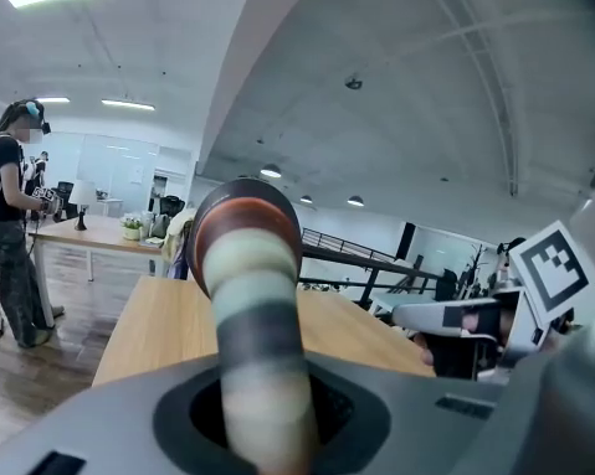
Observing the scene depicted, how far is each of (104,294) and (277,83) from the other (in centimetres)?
400.9

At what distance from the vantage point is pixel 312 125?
3.988 m

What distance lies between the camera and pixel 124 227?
3.099 feet

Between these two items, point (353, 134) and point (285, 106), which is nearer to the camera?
point (285, 106)

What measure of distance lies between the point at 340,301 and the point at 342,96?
10.956 feet

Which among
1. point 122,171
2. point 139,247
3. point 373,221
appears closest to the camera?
point 139,247

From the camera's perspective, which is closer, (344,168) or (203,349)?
(203,349)

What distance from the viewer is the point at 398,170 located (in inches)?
193.38

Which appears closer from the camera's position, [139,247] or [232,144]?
[139,247]

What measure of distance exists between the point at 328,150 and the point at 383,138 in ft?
5.153

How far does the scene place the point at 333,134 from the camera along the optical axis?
413.1cm

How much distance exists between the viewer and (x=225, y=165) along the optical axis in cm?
624.1

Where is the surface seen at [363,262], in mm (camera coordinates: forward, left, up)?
(1525, -542, -197)

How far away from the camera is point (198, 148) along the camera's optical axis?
14.038 ft

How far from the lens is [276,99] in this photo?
3.273 meters

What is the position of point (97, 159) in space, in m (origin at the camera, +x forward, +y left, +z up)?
(2.837, 4.726, 2.101)

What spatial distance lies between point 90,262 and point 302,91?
4042mm

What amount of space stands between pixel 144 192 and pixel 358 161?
5.757 m

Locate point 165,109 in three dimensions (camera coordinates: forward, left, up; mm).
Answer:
(3379, 3004, 3228)

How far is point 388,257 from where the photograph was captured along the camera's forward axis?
226.22 inches

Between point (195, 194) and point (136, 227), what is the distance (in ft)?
19.576

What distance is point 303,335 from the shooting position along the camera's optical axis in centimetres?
63.2

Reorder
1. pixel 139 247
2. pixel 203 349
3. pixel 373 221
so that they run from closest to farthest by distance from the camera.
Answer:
pixel 203 349, pixel 139 247, pixel 373 221
